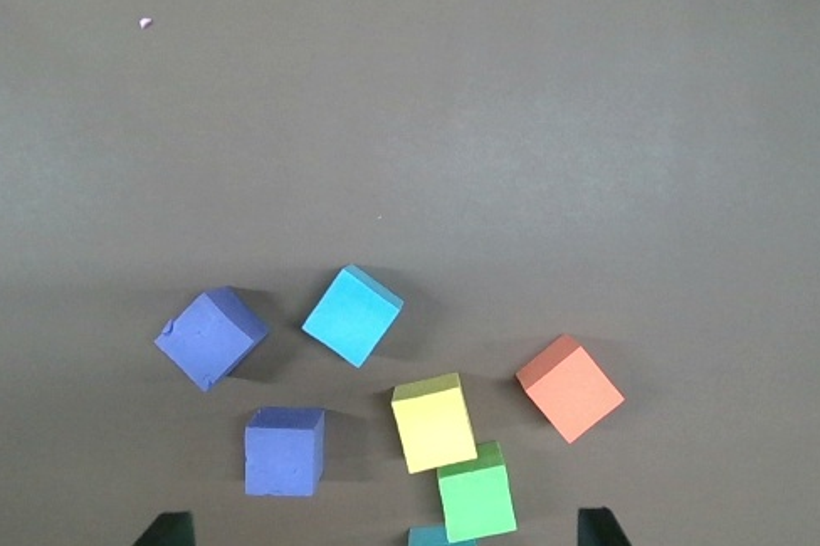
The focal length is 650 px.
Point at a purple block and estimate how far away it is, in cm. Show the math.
Position in the image: (212, 336)
Edge pixels: (180, 365), (243, 302)
Span in pixels = √((243 - 180)² + (365 - 302)²) = 89 px
Physical span ≈ 7.4 cm
Distance from the camera = focal length · physical span / span in pixels = 650 · 7.4 / 89 = 54.0 cm
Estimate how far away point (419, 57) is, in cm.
56.7
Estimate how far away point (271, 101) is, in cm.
57.3
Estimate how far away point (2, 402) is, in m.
0.604
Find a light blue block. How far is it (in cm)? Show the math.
Position in the image: (353, 313)
Edge pixels: (330, 347), (376, 282)
Span in pixels = √((376 - 330)² + (347 - 282)²) = 80 px
Physical span ≈ 6.4 cm
Distance from the camera = focal length · physical span / span in pixels = 650 · 6.4 / 80 = 52.0 cm
